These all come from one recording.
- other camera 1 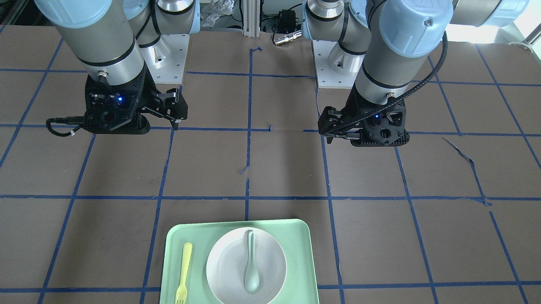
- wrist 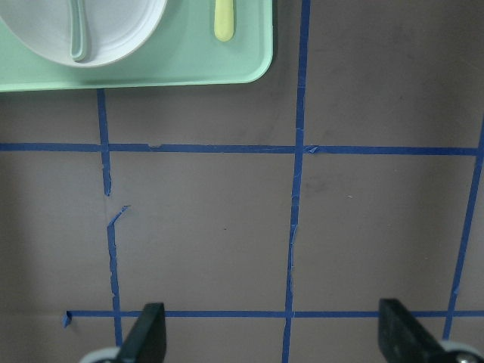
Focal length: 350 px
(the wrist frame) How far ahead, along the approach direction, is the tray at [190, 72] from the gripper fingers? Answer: The tray at [190, 72]: 10.6 in.
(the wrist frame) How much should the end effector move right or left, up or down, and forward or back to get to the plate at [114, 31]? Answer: The move is 6.3 in left, 8.0 in up and 10.1 in forward.
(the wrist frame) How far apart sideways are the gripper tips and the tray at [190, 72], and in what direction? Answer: Best guess: 3.0 in left.
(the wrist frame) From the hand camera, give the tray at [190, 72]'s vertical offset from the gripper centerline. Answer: About 6.3 in up.
